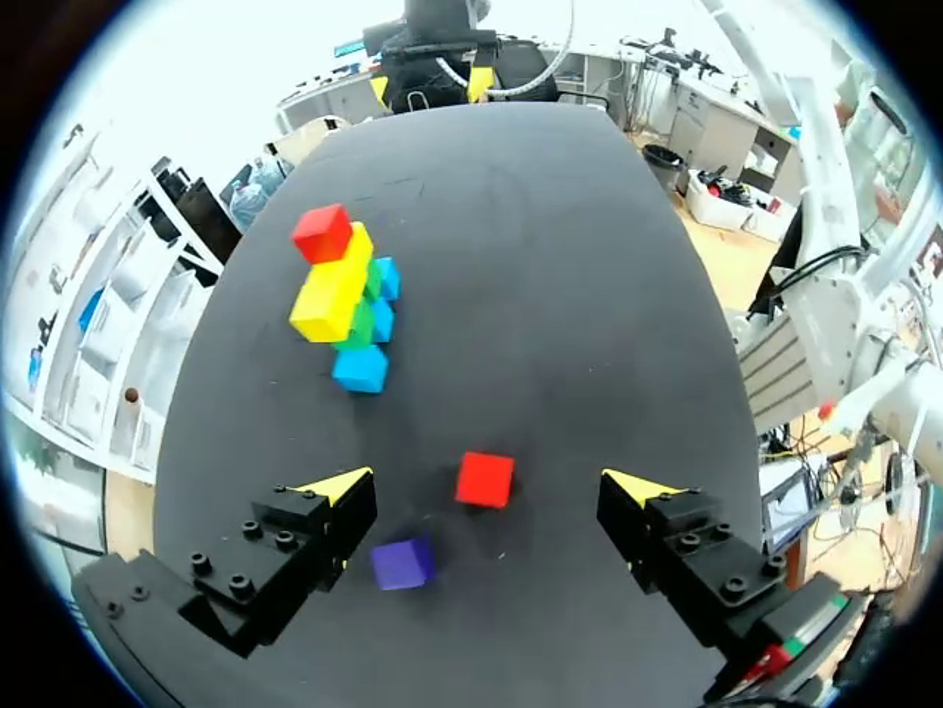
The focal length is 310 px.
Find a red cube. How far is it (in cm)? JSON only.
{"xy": [486, 472], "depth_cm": 18.0}
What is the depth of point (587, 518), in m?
0.187
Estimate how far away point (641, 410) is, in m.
0.218
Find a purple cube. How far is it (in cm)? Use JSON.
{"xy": [404, 564], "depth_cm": 15.6}
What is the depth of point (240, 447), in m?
0.226
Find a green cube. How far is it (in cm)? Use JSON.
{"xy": [361, 328], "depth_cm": 21.4}
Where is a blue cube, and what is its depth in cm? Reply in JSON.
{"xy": [358, 372], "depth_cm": 21.9}
